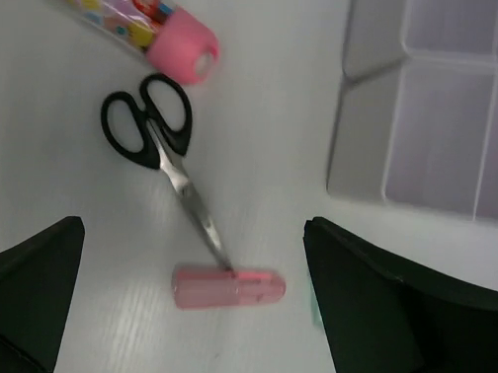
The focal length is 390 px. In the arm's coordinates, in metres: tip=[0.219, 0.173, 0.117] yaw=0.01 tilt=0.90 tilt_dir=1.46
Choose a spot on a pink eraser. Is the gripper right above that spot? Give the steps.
Pink eraser: pixel (229, 286)
Where the gripper would land: (165, 210)
Offset right in the image: about 0.045 m
Offset up in the image: about -0.055 m
Image right, in the arm's axes = (cos(yaw), sin(yaw)) = (cos(0.01), sin(0.01)) = (1.000, 0.010)
Image up, in the arm's axes = (-sin(yaw), cos(yaw)) = (-0.010, 1.000)
Move = offset right * image right + offset up * image up = 0.045 * (1.000, 0.010) + (-0.055) * (-0.010, 1.000) = (0.046, -0.055) m
New position = tip + move = (0.219, 0.173) + (0.046, -0.055) = (0.265, 0.118) m
Distance to move = sqrt(0.046^2 + (-0.055)^2) = 0.072 m
Lined up (within 0.02 m)? 0.072 >= 0.02, so no
